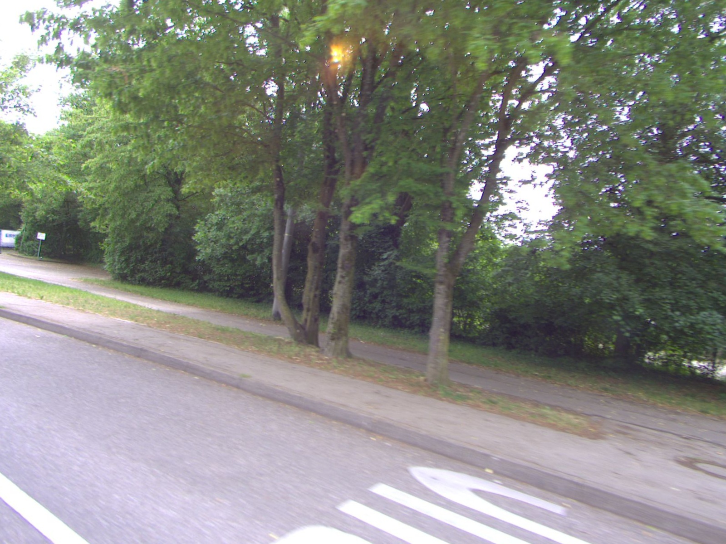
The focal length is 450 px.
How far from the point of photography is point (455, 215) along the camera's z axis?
24.7 ft

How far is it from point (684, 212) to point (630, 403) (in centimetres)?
498

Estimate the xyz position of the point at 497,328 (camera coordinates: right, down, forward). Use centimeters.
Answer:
(462, 188, 1538)

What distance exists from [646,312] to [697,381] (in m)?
4.64

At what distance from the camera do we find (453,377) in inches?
359

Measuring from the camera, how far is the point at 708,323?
1023cm

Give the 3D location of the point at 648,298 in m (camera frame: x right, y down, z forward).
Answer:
(7.01, 0.64, 11.06)

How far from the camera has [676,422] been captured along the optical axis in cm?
794

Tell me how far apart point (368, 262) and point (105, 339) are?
12.2m

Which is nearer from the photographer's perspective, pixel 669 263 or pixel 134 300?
pixel 669 263

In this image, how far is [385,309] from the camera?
55.8 feet

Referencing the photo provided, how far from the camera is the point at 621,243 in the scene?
483 inches

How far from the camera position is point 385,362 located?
385 inches

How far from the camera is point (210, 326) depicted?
10968mm

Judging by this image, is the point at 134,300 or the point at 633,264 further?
the point at 134,300

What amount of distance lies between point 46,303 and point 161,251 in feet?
37.8

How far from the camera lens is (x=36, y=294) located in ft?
37.5

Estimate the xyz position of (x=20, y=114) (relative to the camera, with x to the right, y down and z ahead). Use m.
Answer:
(-11.29, -4.98, 14.74)

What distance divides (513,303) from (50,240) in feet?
130

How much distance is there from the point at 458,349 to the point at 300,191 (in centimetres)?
672

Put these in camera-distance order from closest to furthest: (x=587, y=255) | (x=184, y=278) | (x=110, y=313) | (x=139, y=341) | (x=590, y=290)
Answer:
(x=139, y=341), (x=110, y=313), (x=590, y=290), (x=587, y=255), (x=184, y=278)

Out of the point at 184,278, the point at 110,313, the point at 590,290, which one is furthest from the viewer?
the point at 184,278

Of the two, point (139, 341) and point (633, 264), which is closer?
point (139, 341)
